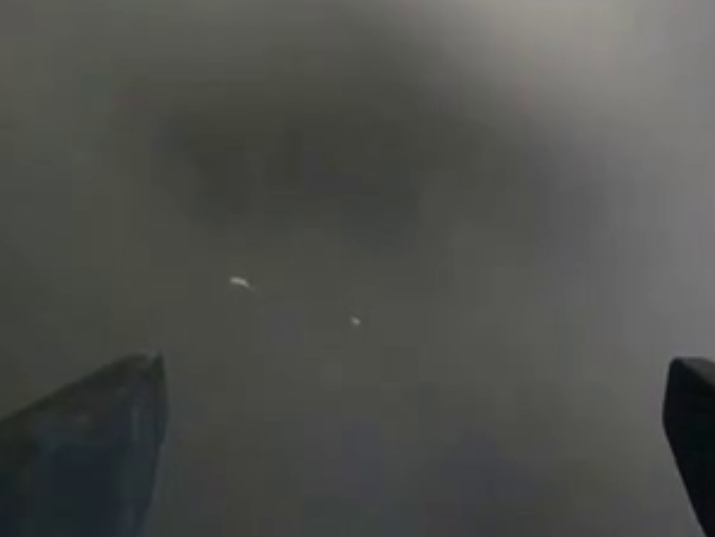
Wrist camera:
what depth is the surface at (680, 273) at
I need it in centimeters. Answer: 18.1 centimeters
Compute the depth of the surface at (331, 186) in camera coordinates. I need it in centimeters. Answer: 17.4 centimeters
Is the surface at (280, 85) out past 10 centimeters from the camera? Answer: yes
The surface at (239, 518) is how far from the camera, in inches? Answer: 8.1 inches
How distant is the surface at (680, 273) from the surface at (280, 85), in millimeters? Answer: 101 millimeters
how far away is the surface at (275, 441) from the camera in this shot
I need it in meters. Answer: 0.197 meters
